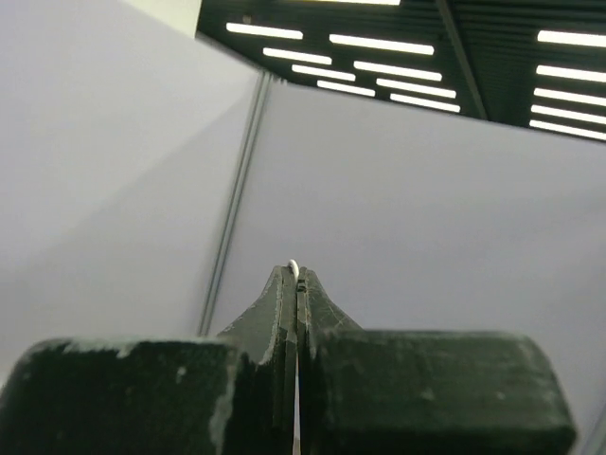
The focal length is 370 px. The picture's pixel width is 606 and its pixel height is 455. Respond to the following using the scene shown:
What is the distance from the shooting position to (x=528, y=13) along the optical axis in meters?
2.437

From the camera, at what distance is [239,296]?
116.1cm

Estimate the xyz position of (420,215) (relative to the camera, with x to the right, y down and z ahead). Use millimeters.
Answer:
(276, -33, 878)

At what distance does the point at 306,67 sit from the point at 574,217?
4141mm

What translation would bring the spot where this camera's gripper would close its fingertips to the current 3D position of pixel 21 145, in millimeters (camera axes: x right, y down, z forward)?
(-480, -162, 480)

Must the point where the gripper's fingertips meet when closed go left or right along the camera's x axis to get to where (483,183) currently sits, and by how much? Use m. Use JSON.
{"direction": "right", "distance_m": 0.396}

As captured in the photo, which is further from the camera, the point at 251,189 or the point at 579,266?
the point at 251,189

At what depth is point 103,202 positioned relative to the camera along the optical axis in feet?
2.607

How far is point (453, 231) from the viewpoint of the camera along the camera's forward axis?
2.769 feet

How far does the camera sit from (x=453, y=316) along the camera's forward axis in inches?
33.50

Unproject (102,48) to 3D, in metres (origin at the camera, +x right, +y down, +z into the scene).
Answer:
(-0.370, -0.332, 0.676)

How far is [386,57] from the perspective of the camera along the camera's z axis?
141.88 inches

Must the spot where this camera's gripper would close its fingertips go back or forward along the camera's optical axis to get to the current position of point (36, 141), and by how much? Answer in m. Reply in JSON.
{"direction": "forward", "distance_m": 0.497}

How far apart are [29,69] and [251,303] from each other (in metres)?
0.781

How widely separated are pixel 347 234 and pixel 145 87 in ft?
1.896

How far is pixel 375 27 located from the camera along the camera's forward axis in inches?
126.45

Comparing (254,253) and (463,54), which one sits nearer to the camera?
(254,253)

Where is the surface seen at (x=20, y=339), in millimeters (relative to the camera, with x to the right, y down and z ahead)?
(-578, 225, 749)

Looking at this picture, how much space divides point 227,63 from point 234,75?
0.039 m

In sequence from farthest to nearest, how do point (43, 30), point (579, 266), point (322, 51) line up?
point (322, 51), point (579, 266), point (43, 30)

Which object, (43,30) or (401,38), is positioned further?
(401,38)

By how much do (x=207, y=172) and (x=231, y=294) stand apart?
39.4cm

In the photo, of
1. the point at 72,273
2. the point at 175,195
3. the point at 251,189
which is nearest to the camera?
the point at 72,273

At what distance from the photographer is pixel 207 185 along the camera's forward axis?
103.6cm

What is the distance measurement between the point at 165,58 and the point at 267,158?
15.27 inches

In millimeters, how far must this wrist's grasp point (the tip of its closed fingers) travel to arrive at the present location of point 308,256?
886

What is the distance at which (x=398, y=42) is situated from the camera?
326.8 centimetres
